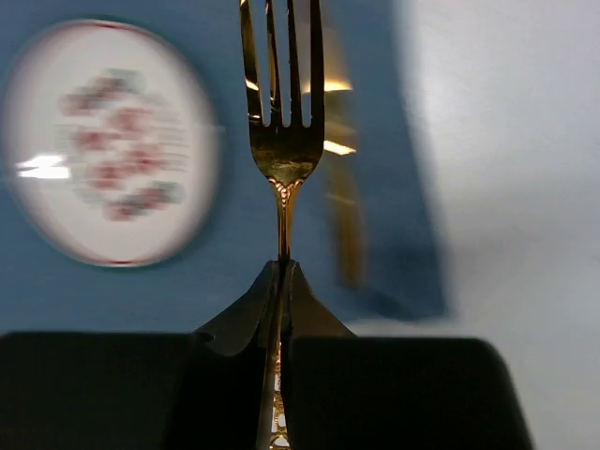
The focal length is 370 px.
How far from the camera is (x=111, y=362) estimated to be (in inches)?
1.27

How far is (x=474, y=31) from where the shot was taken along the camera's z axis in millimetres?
221

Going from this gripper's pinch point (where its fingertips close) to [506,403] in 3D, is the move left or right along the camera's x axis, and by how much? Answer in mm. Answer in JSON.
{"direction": "right", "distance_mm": 24}

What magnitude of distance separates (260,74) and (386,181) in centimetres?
13.3

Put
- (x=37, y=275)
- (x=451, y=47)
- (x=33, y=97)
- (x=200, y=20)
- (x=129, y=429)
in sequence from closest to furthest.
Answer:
1. (x=129, y=429)
2. (x=451, y=47)
3. (x=200, y=20)
4. (x=33, y=97)
5. (x=37, y=275)

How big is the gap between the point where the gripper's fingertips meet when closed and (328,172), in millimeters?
125

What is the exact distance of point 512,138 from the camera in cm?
22.7

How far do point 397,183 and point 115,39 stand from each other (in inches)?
9.31

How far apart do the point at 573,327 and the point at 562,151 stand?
11.5 cm

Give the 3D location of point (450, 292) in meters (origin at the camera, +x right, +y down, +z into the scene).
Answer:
(0.104, 0.043, 0.253)

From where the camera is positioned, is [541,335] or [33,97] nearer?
[541,335]

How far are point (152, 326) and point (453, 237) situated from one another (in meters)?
0.261

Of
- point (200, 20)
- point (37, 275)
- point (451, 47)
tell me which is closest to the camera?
point (451, 47)

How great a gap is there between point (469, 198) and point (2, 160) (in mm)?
399

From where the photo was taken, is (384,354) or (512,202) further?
(512,202)

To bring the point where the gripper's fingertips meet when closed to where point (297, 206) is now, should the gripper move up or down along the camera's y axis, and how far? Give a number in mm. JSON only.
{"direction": "up", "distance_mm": 34}

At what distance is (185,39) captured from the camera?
0.873ft

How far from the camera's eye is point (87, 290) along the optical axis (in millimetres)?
337

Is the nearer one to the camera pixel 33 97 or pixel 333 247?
pixel 333 247

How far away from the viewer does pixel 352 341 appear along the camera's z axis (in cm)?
3.4

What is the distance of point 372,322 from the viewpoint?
10.64 inches

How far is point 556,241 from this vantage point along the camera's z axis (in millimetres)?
231

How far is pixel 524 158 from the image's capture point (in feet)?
0.745

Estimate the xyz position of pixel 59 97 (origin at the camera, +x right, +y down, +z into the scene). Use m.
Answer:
(-0.200, -0.110, 0.301)

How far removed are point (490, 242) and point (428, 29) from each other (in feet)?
0.465

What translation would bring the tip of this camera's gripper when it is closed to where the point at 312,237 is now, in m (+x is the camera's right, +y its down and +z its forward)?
(0.015, -0.011, 0.120)

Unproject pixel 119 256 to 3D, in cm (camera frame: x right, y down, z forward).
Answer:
(-15.3, 2.2, 30.9)
